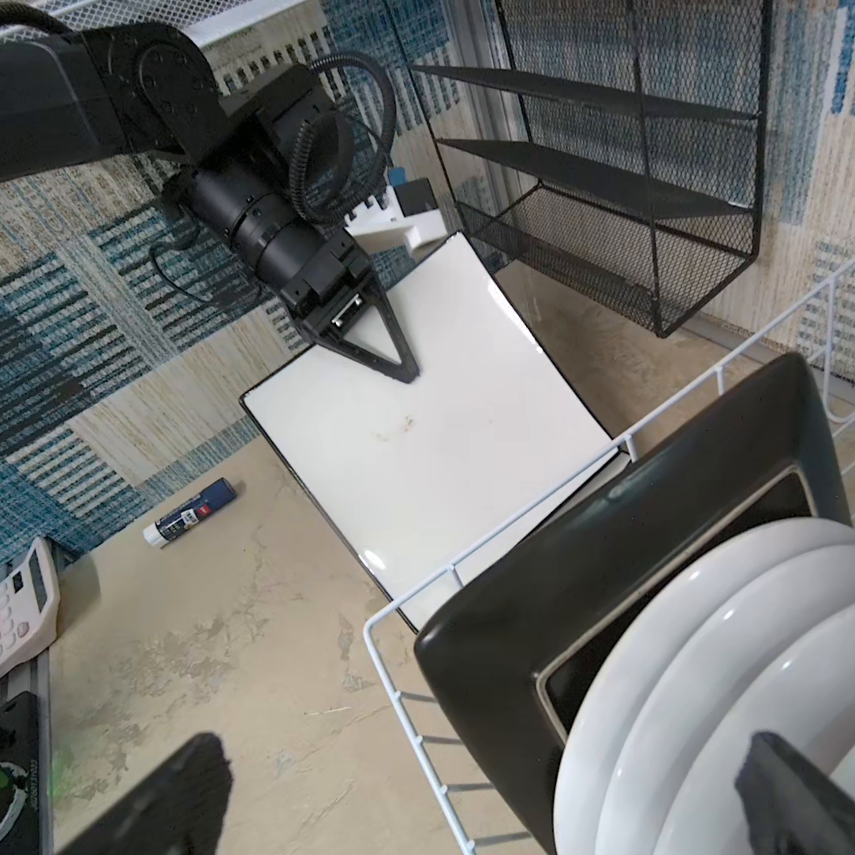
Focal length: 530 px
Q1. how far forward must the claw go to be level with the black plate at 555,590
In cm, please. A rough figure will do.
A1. 9cm

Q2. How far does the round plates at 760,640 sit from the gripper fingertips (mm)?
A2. 134mm

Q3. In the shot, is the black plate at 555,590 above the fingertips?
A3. yes

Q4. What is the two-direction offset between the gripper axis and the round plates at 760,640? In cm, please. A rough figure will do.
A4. right: 10cm, down: 5cm

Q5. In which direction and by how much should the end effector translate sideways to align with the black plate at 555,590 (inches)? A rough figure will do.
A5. right: 1in

